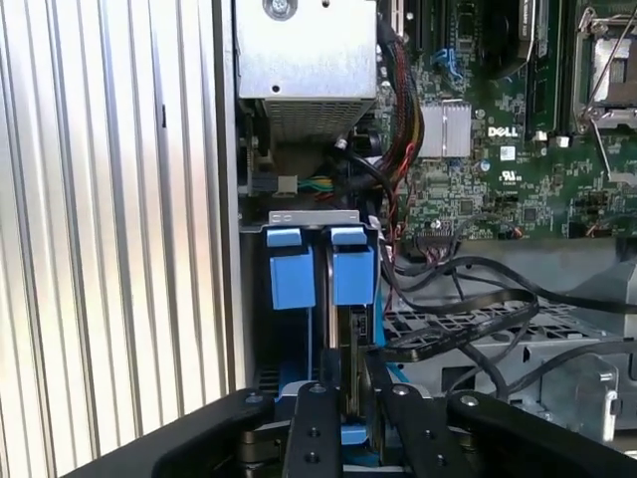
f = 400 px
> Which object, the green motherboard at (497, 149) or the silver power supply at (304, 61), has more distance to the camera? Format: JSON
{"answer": "green motherboard"}
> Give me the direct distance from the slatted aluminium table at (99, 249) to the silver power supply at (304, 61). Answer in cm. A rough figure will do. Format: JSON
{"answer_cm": 25}
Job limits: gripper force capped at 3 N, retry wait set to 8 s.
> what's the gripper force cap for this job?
The gripper force is capped at 3 N.
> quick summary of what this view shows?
A black gripper is reaching into an open Dell computer with a green board, loose black cables and blue plastic latches, beside a ridged metal surface.
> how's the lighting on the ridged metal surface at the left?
bright, partly washed out
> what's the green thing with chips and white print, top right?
a computer circuit board
